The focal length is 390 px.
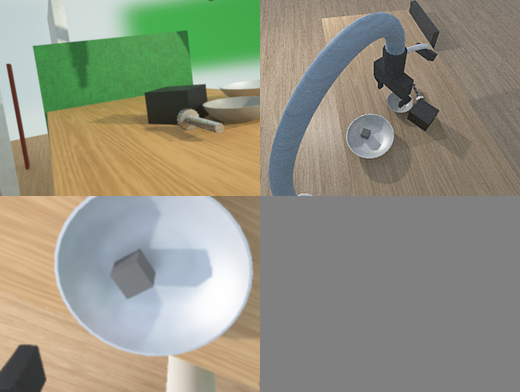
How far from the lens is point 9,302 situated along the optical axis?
1.49 m

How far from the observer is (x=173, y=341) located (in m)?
0.42

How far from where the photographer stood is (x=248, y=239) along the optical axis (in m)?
0.39

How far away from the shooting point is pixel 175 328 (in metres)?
0.43

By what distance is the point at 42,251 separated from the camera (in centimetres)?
42.6

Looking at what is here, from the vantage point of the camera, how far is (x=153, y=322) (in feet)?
1.43

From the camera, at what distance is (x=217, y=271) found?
0.40m
